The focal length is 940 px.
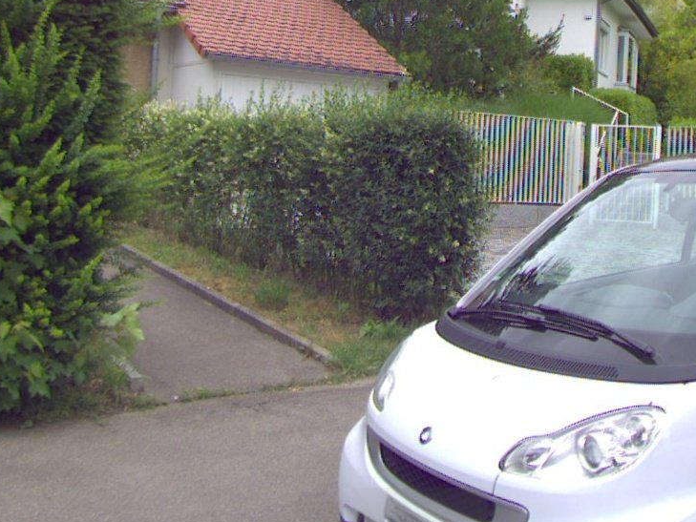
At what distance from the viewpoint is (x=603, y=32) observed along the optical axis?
1150 inches

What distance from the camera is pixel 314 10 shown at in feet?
50.4

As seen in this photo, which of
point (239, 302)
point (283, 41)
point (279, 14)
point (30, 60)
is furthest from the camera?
point (279, 14)

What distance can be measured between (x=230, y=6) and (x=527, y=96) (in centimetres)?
668

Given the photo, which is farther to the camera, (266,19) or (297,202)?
(266,19)

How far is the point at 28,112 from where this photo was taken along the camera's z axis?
4.57 meters

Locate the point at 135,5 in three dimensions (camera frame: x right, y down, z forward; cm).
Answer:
(-121, -139, 520)

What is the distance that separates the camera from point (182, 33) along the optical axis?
45.0 feet

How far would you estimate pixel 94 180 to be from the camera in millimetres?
4778

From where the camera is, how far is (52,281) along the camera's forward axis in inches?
197

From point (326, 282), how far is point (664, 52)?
36605 millimetres

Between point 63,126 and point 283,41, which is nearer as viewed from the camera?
point 63,126

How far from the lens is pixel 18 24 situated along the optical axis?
182 inches

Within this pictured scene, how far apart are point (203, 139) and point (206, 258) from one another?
4.35 ft

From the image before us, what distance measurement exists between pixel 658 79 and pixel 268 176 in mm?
35440

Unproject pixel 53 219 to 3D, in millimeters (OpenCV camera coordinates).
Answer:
(-1536, -208, 4907)

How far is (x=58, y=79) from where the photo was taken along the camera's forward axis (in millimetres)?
4700

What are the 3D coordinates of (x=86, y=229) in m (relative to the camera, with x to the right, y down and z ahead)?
(-1.36, -0.16, 4.90)

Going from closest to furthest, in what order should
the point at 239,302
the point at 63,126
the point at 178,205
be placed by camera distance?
the point at 63,126
the point at 239,302
the point at 178,205

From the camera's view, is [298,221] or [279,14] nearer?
[298,221]

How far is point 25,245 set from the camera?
4.81 metres

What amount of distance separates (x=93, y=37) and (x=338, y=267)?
3.51 meters

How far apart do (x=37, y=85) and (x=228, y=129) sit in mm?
4116
